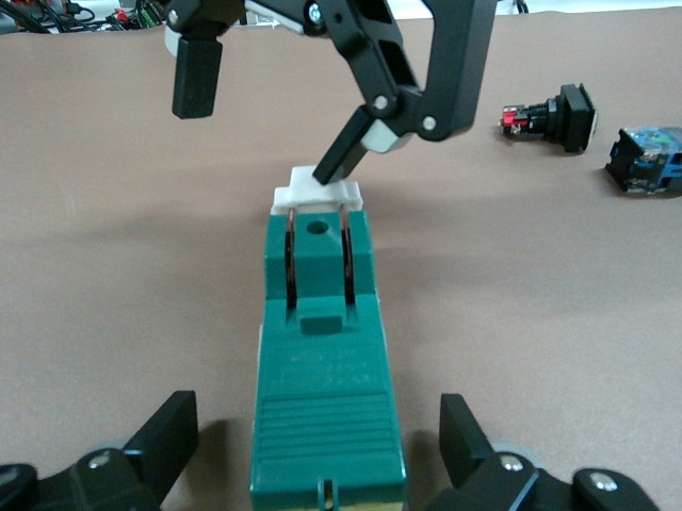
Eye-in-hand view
[request] how far is the green terminal block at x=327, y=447 off the gripper centerline, left or right? Answer in cm. Format: JSON Use signs: + is left.
[reply] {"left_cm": -0.6}
[request] How far is the green terminal block from me, looking through this camera? Answer in cm. Format: JSON
[reply] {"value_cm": 11.7}
